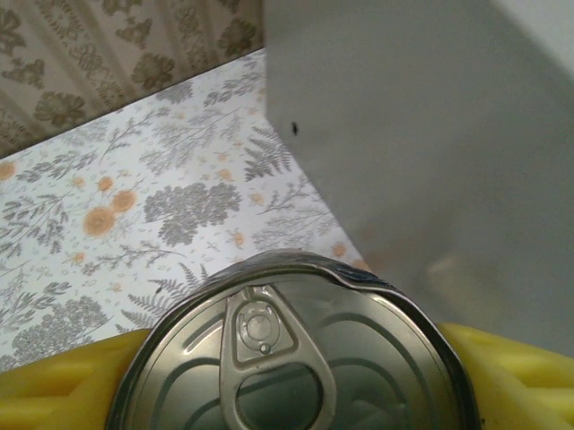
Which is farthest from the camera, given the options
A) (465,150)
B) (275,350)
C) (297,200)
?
(297,200)

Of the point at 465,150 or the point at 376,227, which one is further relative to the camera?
the point at 376,227

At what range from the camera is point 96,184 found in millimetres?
484

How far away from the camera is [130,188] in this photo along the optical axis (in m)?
0.484

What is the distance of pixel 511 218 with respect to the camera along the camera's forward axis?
0.205 meters

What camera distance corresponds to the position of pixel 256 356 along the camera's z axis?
6.9 centimetres

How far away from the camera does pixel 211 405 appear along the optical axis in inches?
2.65

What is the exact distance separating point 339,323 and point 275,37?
35.4 centimetres

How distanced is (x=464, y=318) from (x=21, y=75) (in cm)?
56.7

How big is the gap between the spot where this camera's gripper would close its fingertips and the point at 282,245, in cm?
37.5

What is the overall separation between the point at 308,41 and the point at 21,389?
1.027 ft

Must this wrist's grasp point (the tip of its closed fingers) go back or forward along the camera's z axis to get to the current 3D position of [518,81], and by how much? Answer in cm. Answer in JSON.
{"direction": "forward", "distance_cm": 6.6}

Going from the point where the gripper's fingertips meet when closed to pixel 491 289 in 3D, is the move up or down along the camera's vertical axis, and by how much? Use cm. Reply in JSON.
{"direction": "down", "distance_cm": 2.0}

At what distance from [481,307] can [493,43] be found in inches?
7.94

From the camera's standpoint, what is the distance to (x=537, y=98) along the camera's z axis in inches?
6.15

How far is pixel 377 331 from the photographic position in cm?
7.5

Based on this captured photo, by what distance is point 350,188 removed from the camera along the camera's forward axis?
38.9 centimetres

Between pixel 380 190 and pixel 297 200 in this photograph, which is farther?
pixel 297 200

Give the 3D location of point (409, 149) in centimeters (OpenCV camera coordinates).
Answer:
(8.8, -4.9, 25.8)

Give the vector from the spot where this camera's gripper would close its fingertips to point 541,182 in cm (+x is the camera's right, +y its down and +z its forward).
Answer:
(12.6, -5.1, 8.2)

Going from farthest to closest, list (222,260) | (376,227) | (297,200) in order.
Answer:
(297,200) > (222,260) > (376,227)

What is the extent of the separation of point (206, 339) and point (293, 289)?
2.1cm

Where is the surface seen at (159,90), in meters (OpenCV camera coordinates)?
(-0.211, -0.201, 0.559)

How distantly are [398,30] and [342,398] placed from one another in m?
0.211

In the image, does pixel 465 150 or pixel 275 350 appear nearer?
pixel 275 350

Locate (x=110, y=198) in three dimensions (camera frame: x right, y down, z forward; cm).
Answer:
(-24.7, -2.4, 47.8)

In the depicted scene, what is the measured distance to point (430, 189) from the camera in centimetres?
25.9
